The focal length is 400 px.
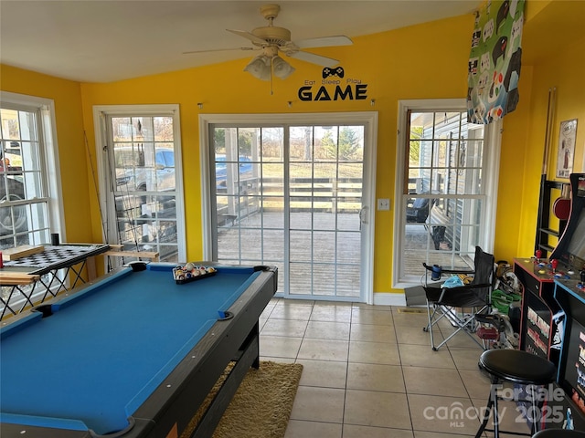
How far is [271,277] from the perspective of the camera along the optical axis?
3.00 meters

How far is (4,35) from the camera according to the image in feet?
10.0

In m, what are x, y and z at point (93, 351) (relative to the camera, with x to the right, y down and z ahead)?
(-0.92, 0.61, 1.85)

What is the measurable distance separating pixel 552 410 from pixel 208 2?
344 cm

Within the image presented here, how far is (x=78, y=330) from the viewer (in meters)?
2.08

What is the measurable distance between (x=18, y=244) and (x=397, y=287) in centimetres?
415

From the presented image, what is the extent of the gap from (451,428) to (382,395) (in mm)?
514

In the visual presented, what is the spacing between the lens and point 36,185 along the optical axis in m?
4.40

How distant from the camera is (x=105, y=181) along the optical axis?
5.01m

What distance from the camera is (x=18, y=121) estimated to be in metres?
4.17

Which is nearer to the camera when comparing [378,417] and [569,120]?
[378,417]

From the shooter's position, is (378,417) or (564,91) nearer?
(378,417)

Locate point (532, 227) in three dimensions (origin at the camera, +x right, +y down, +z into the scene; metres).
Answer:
(2.44, 0.09, 4.09)

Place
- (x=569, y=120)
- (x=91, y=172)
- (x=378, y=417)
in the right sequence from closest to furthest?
(x=378, y=417), (x=569, y=120), (x=91, y=172)

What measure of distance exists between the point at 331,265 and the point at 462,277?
4.80 ft

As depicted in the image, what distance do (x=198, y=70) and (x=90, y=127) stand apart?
1.53m

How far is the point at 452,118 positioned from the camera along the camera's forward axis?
4379mm

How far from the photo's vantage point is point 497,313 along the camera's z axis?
11.6ft

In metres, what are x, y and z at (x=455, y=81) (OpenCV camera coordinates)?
(1.73, -1.45, 4.25)

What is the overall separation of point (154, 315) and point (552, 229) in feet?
10.9

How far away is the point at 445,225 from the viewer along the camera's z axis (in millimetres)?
4527

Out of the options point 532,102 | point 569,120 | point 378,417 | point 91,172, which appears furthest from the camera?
point 91,172
